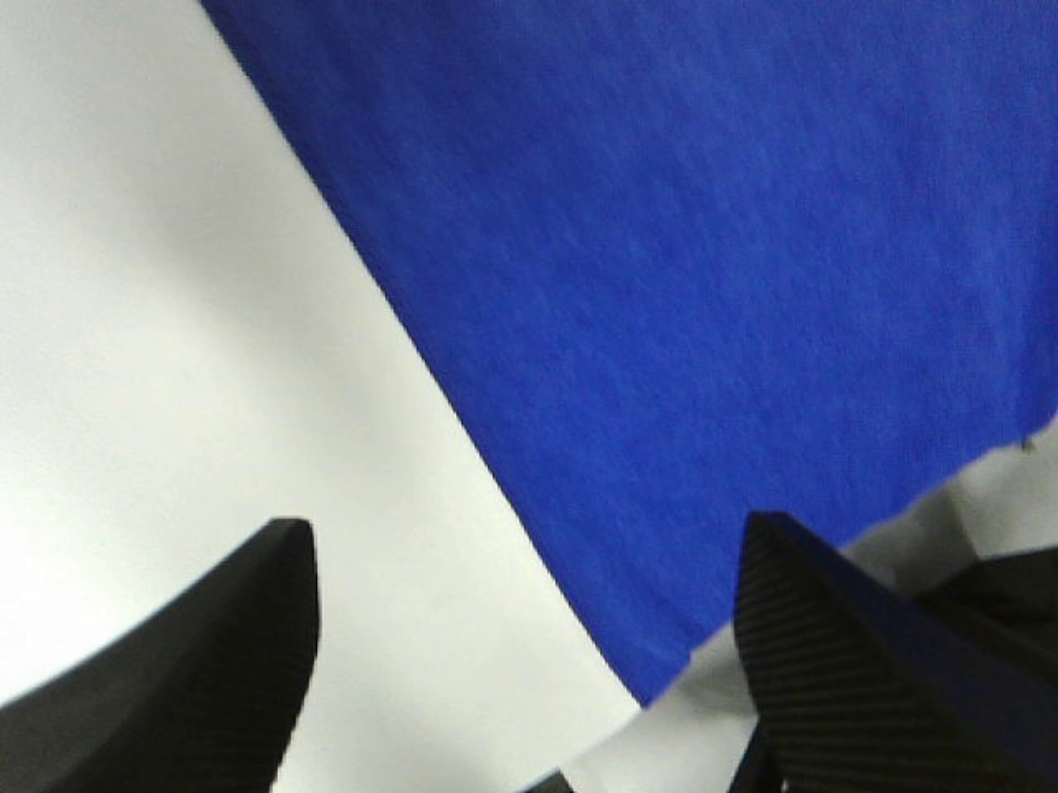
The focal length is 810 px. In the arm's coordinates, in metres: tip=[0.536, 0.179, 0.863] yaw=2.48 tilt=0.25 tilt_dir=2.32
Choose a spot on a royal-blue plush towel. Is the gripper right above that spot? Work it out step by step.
Royal-blue plush towel: at (714, 260)
Going straight down, the gripper lands at: (408, 294)
Error right in the picture: about 0.098 m
Error up in the picture: about 0.006 m
Picture right, in the arm's axes = (cos(yaw), sin(yaw)) = (cos(2.48), sin(2.48)) = (-0.789, 0.614)
Picture up, in the arm's axes = (-sin(yaw), cos(yaw)) = (-0.614, -0.789)
Move = error right * picture right + error up * picture up = 0.098 * (-0.789, 0.614) + 0.006 * (-0.614, -0.789) = (-0.081, 0.055) m
New position = tip + move = (0.536, 0.179) + (-0.081, 0.055) = (0.455, 0.234) m
Length of the move = sqrt((-0.081)^2 + 0.055^2) = 0.098 m
Lined up (within 0.02 m)? 0.098 >= 0.02, so no
